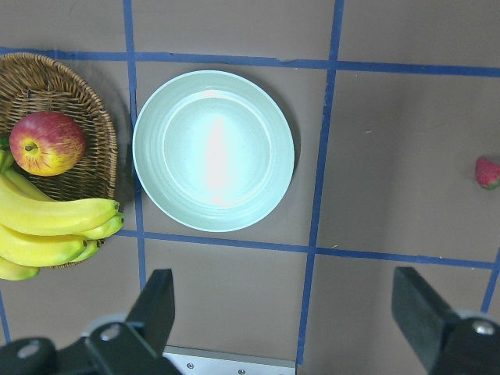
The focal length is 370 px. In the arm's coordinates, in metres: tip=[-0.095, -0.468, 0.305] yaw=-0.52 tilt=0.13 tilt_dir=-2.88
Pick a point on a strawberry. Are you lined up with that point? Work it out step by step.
Strawberry: pixel (487, 169)
Spot straight below the gripper: (292, 149)
Gap right in the image ~ 0.221 m
Gap up in the image ~ -0.024 m
Image right, in the arm's axes = (cos(yaw), sin(yaw)) = (cos(-0.52), sin(-0.52)) = (0.868, -0.497)
Image up, in the arm's axes = (-sin(yaw), cos(yaw)) = (0.497, 0.868)
Move = gap right * image right + gap up * image up = 0.221 * (0.868, -0.497) + (-0.024) * (0.497, 0.868) = (0.180, -0.131) m
Goal = tip + move = (-0.095, -0.468) + (0.180, -0.131) = (0.085, -0.599) m
Distance to move = sqrt(0.180**2 + (-0.131)**2) = 0.223 m
Lined up (within 0.02 m)? 0.223 >= 0.02, so no
